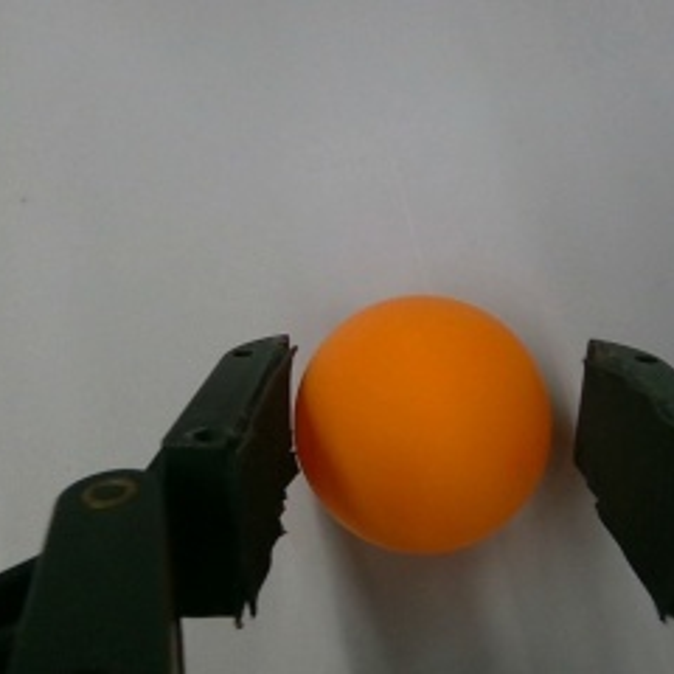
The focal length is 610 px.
Test: the smooth orange plastic ball width greater than 6 centimeters? Reply YES or NO.
Answer: NO
